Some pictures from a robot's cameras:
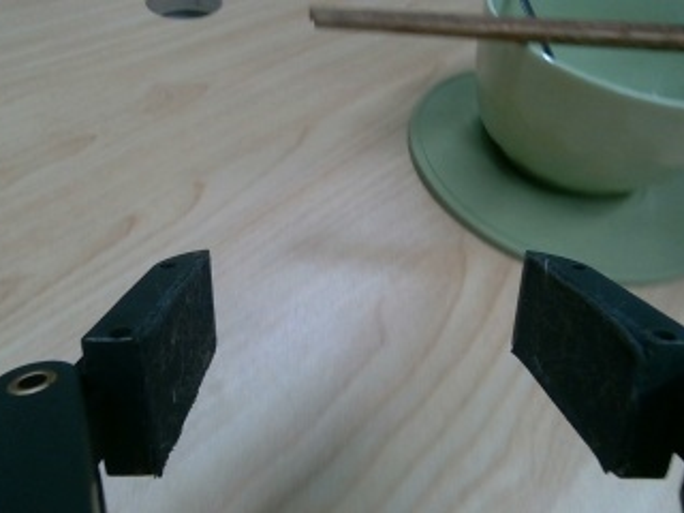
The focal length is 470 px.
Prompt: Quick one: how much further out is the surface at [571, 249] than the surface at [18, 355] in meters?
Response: 0.057

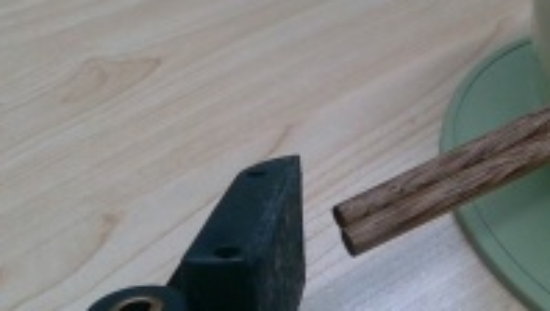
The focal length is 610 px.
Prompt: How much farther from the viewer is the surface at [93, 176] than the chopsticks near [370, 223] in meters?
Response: 0.110

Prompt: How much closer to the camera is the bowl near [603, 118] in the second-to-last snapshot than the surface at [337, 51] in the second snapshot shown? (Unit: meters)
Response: 0.072

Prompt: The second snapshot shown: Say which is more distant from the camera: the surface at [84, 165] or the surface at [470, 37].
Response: surface at [470, 37]

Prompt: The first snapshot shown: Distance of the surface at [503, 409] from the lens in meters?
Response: 0.162

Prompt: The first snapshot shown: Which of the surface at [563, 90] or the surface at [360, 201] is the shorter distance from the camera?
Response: surface at [563, 90]

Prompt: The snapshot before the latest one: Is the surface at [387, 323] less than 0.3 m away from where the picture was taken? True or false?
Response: True.

